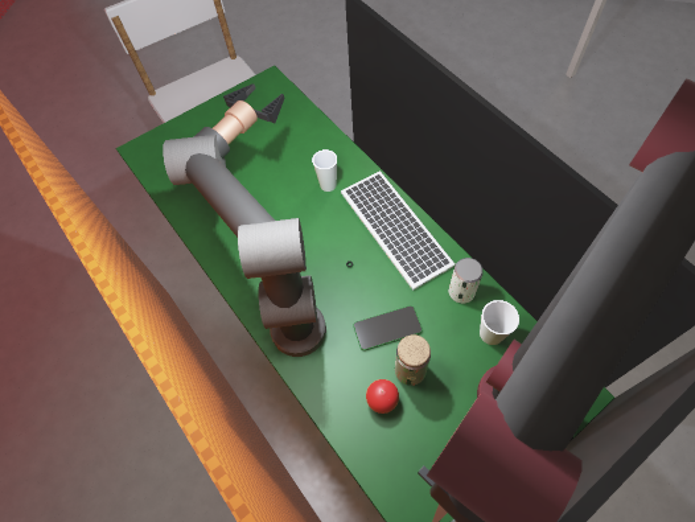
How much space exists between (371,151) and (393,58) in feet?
1.873

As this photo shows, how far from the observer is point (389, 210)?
1.399 metres

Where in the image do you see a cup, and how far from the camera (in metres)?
(498, 321), 1.226 metres

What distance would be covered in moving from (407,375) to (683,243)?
0.701 m

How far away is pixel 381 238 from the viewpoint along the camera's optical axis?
1.358 meters

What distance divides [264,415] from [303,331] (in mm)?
955

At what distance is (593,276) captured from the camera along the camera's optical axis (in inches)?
20.20

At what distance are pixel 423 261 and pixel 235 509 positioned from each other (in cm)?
78.9

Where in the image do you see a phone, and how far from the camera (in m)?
(387, 328), 1.244 m

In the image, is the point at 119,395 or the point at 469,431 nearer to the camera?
the point at 469,431

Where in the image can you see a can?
(465, 280)

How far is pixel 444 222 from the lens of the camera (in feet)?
6.683

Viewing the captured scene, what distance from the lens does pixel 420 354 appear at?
1068 millimetres

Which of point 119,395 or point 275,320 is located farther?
point 119,395

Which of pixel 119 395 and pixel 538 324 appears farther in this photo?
pixel 119 395

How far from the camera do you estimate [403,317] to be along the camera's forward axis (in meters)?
1.255

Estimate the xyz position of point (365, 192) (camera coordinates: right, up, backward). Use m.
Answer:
(0.050, 0.190, -1.432)

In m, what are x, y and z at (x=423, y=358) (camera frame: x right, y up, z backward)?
(0.158, -0.202, -1.063)

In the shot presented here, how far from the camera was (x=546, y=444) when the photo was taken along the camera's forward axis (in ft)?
1.574

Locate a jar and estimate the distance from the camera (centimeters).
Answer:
(412, 360), 106.3 centimeters

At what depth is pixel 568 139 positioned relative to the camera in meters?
2.578
